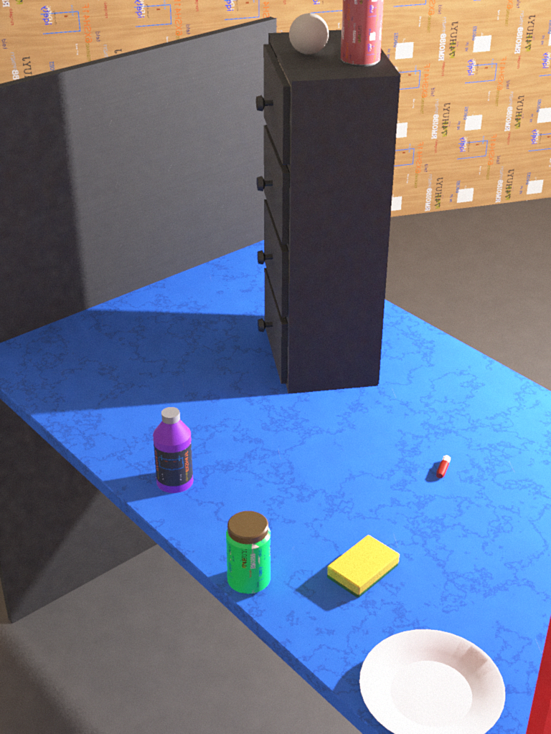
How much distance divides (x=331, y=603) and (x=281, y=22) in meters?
2.731

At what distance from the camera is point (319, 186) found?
1.849 metres

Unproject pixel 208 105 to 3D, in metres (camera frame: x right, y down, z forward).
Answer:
(-0.143, -0.559, 2.316)

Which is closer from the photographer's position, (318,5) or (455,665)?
(455,665)

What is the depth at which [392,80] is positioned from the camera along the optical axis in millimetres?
1763

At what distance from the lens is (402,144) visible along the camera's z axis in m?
4.261

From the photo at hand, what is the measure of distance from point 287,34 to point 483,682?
1153 mm

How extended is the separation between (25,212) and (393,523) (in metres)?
0.952

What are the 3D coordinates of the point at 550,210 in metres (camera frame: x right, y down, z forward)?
(1.138, -0.648, 4.485)

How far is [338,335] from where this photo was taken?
6.653 feet

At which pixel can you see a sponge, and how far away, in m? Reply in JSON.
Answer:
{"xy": [363, 565], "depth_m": 1.671}

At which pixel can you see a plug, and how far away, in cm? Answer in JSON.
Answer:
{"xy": [443, 466], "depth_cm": 188.5}

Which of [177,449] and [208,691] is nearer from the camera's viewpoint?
[177,449]

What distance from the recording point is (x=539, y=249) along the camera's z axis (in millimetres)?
4206

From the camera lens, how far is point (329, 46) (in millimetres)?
1881

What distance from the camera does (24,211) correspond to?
2131 mm

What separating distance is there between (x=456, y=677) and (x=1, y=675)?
134.2cm

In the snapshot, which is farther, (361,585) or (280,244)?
(280,244)

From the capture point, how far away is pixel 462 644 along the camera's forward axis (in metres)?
1.551
